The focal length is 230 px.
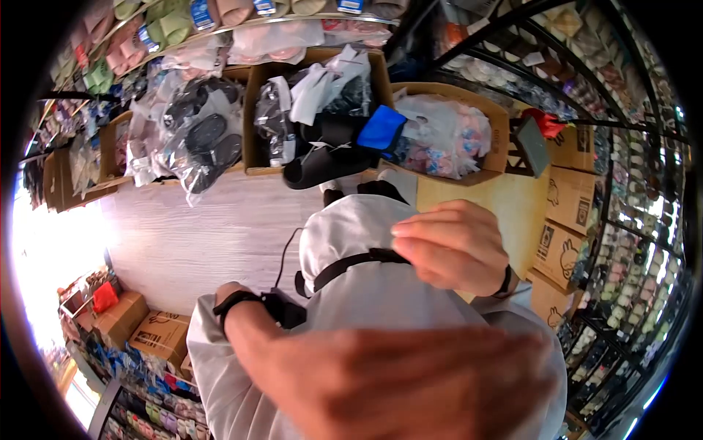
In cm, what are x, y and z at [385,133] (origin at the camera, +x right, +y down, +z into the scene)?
(8.0, -26.1, 63.0)

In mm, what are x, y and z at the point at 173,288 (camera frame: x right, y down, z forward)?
(-1654, 591, 1429)

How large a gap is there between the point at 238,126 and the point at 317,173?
0.405 metres

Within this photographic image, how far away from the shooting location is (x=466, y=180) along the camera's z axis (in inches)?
47.86

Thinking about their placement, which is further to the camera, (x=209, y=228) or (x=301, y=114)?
(x=209, y=228)

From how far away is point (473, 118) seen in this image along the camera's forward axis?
110.1cm

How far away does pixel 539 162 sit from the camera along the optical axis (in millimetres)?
1201

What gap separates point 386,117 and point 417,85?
517 millimetres

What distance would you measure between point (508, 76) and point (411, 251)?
0.954 m

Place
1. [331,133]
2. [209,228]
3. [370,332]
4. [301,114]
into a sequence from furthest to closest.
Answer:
[209,228] > [331,133] > [301,114] > [370,332]

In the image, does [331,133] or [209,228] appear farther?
[209,228]

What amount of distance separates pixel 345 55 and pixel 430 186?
4.380ft

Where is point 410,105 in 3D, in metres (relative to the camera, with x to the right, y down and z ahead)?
(0.238, -0.539, 0.923)

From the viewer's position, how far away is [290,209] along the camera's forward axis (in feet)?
5.084

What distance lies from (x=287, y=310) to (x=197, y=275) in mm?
1825

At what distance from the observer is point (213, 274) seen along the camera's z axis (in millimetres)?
1521

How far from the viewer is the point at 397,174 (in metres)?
1.526

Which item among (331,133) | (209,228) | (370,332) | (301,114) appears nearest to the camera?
(370,332)

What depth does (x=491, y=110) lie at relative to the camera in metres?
1.009

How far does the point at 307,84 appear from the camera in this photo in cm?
50.2

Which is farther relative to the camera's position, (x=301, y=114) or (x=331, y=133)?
(x=331, y=133)

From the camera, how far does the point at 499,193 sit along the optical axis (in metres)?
1.966

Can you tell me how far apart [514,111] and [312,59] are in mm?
1784
